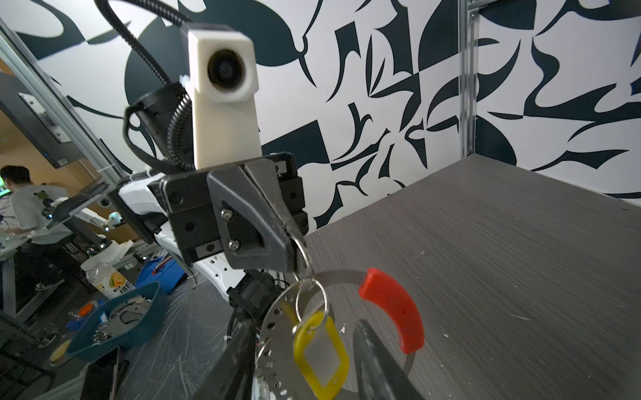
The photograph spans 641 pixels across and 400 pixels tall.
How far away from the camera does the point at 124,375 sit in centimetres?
54.3

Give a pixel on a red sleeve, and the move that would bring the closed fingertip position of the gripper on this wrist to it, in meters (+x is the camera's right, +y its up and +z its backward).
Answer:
[396, 312], offset (0.050, -0.005, -0.027)

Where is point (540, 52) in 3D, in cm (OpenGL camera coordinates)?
(53.5, 32.0, -51.2)

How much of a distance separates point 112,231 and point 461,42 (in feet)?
5.083

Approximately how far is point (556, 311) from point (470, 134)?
574mm

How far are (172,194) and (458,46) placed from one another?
33.45 inches

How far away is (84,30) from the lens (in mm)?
475

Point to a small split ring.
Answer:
[311, 298]

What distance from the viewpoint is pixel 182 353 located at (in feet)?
1.758

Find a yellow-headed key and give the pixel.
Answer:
[321, 352]

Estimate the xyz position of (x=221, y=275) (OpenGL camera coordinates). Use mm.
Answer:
(-163, -131, -432)

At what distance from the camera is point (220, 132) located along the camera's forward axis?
6.07 inches

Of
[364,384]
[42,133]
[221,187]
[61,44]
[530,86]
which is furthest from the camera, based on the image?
[530,86]

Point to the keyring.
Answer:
[277, 321]

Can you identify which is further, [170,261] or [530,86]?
[170,261]

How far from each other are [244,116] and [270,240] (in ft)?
0.297

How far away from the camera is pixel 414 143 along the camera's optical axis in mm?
757

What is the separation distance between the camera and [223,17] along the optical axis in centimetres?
51.3

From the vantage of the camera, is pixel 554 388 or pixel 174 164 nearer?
pixel 174 164

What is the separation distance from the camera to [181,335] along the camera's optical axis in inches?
22.87

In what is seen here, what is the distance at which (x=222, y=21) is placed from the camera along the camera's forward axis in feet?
1.693
